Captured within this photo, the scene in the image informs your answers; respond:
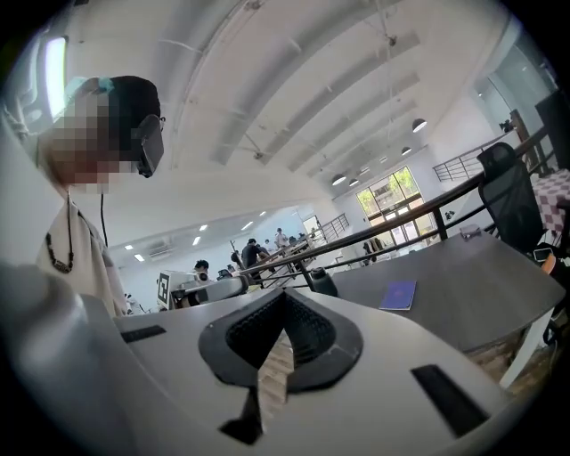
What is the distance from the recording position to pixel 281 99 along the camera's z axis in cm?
218.6

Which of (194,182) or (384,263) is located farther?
(194,182)

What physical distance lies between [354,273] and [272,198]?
10.995 feet

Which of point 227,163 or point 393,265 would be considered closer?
point 393,265

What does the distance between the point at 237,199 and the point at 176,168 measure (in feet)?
4.880

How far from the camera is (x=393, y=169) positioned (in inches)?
227.38

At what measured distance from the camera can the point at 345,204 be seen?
23.623 feet

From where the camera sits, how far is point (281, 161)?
467.6 centimetres

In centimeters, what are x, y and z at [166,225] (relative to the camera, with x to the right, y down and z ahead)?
(-202.9, 5.0, 185.2)

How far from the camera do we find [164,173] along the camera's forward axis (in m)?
2.013

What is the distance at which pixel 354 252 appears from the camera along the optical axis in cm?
770.2

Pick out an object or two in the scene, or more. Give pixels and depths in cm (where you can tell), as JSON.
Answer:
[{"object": "blue notebook", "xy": [397, 295], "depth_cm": 50.3}, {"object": "grey bench", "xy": [480, 266]}]

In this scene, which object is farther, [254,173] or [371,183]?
[371,183]

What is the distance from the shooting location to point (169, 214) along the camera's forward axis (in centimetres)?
194.0

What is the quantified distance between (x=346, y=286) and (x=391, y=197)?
310.31 inches

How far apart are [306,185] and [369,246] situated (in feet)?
17.123

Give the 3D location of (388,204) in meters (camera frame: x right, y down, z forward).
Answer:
(5.720, -1.032, 6.447)

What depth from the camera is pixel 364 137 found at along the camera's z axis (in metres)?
4.392
